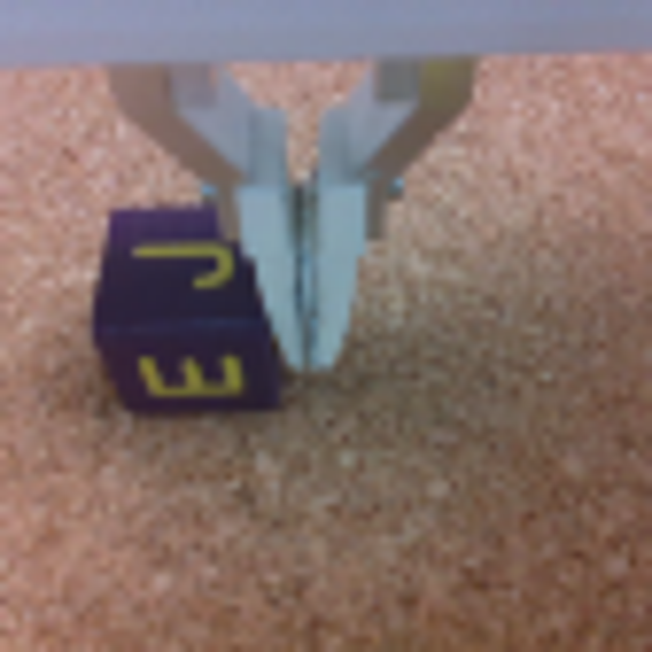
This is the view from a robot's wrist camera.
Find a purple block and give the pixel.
182,322
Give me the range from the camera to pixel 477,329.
202 millimetres.
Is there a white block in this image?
No.
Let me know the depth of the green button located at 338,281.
Not in frame.
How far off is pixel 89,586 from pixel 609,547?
107 millimetres.
